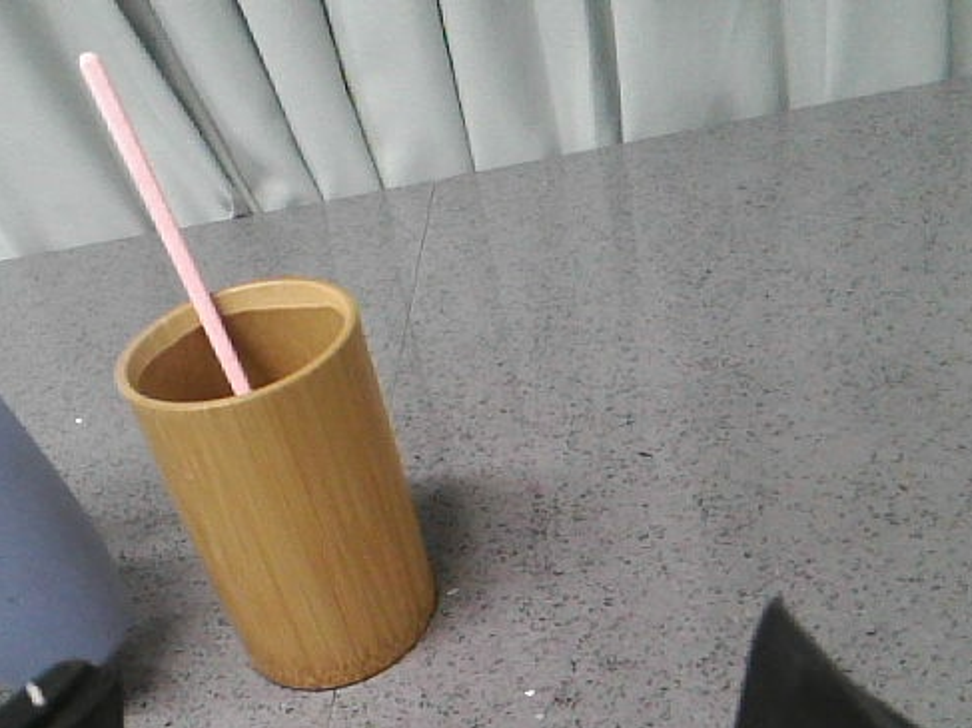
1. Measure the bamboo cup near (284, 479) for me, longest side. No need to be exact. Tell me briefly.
Roughly 149 mm at its longest.
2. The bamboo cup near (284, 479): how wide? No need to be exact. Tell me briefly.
Maybe 75 mm.
